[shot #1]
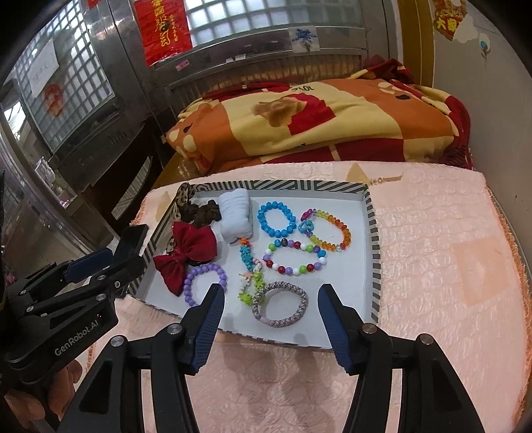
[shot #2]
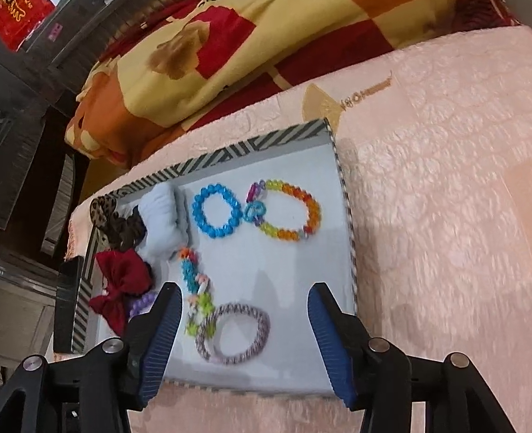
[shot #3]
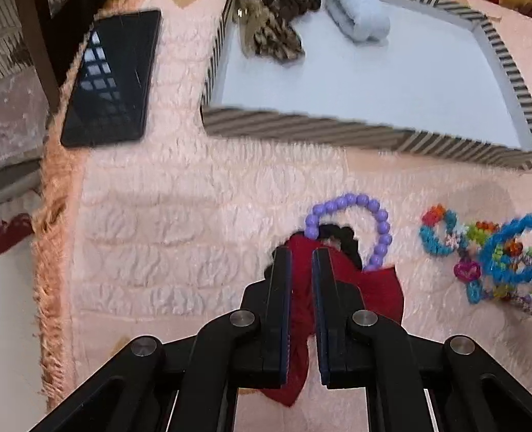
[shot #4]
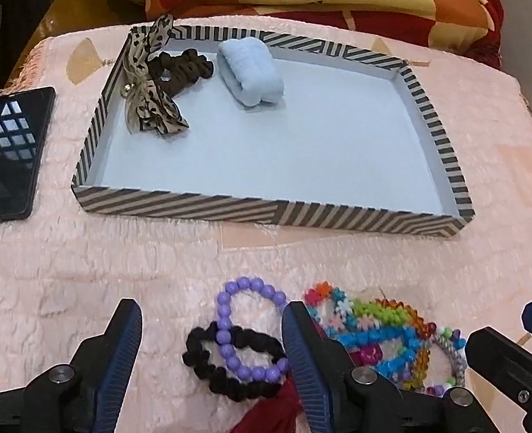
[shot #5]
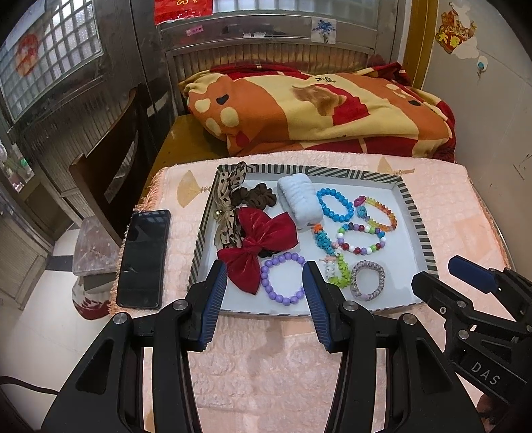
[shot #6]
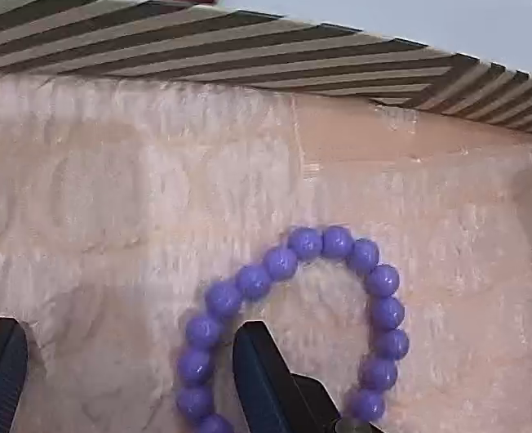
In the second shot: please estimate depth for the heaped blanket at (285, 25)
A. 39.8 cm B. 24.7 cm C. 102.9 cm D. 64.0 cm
B. 24.7 cm
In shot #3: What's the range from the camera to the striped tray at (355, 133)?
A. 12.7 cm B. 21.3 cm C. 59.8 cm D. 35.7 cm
B. 21.3 cm
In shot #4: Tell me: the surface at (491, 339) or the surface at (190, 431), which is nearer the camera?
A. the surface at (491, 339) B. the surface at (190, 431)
A. the surface at (491, 339)
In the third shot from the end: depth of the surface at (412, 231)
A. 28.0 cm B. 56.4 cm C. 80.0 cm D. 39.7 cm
A. 28.0 cm
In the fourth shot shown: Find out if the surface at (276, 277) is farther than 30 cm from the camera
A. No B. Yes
A. No
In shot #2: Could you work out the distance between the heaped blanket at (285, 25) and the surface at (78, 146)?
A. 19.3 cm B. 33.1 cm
B. 33.1 cm
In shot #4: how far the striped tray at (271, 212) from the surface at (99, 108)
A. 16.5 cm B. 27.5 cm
A. 16.5 cm
